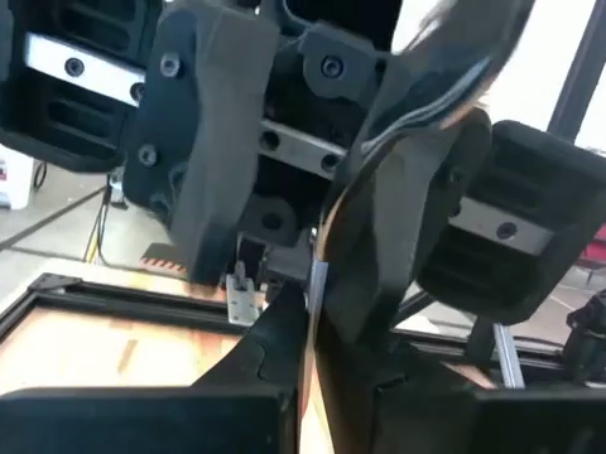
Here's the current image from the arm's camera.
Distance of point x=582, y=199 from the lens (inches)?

5.3

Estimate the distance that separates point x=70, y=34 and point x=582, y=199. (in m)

0.168

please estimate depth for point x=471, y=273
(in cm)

15.1

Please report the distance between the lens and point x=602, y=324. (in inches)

29.9

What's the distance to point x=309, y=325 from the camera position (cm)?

9.0

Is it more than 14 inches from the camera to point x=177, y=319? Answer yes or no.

yes

